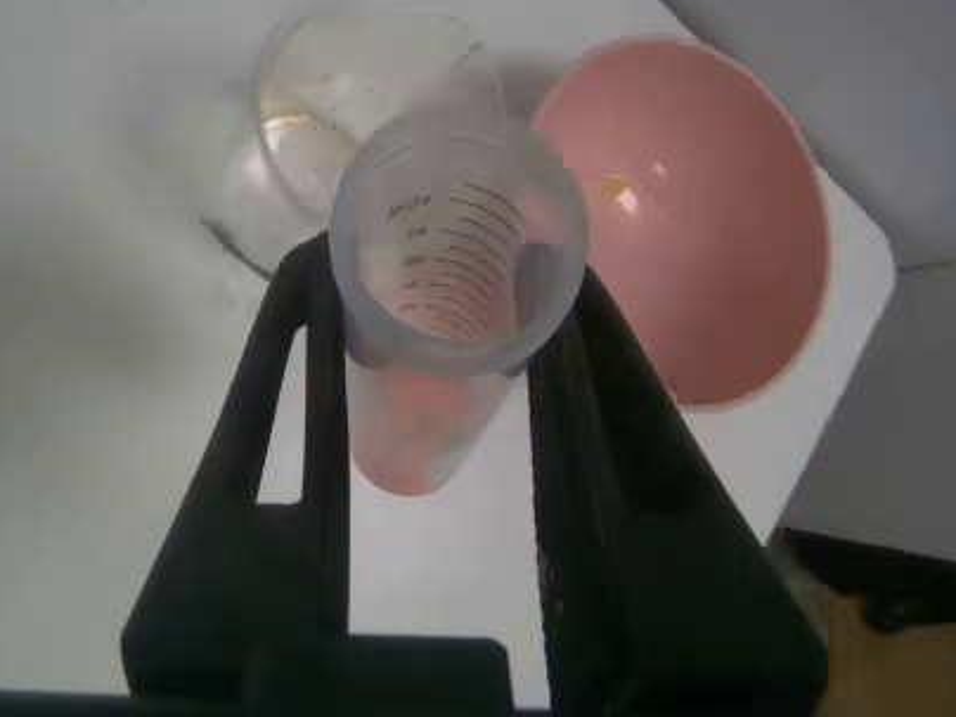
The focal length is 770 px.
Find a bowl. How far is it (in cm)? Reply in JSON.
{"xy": [675, 138], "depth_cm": 34.5}
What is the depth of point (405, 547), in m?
0.323
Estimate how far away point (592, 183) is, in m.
0.359
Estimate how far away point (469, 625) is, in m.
0.328
